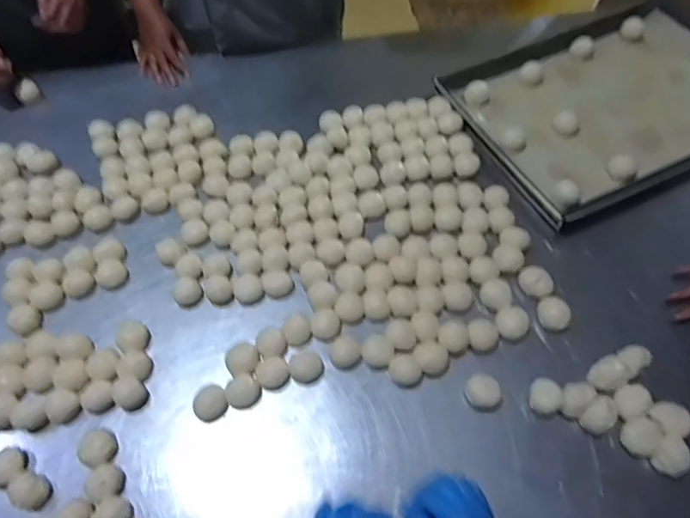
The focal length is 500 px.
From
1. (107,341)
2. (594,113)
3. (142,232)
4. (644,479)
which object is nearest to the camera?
(644,479)

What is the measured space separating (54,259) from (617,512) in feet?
2.791

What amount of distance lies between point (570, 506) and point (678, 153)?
67.6 cm

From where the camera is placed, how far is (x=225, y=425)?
65.3 cm

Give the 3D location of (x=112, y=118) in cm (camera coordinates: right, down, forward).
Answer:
(-45.5, -27.6, 95.5)

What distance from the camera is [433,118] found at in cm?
94.1

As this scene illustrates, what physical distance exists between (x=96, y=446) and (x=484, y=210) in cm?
66.5

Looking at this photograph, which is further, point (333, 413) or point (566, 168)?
point (566, 168)

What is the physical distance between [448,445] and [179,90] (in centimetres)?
83.7

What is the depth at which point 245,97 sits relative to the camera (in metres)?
1.042

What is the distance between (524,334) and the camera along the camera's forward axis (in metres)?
0.720

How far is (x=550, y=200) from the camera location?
823 millimetres

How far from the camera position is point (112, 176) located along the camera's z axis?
85.8cm

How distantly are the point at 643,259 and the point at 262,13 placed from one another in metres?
0.805

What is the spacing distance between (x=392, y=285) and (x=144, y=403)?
0.387m

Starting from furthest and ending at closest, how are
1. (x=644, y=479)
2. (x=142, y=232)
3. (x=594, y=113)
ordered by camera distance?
(x=594, y=113)
(x=142, y=232)
(x=644, y=479)

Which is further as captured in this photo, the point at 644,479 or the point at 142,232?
the point at 142,232

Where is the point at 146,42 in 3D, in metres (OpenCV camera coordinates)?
(-0.412, -0.449, 1.017)

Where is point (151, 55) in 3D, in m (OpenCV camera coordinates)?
(-0.399, -0.420, 1.011)

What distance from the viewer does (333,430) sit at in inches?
25.61

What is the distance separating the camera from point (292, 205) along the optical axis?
81.5 cm

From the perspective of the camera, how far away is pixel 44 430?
2.078 feet

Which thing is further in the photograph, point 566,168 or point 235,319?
point 566,168
